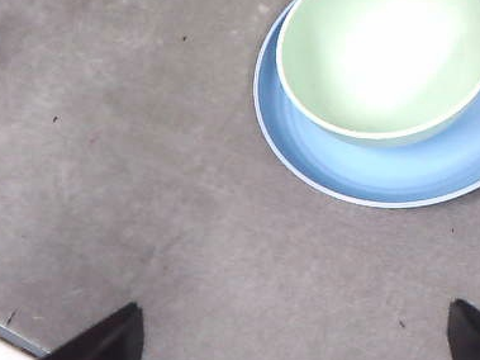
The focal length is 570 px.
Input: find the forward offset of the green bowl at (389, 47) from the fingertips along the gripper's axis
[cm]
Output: The green bowl at (389, 47): 32.3 centimeters.
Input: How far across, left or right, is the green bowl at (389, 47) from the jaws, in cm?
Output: For the green bowl at (389, 47): 6.9 centimeters to the right.
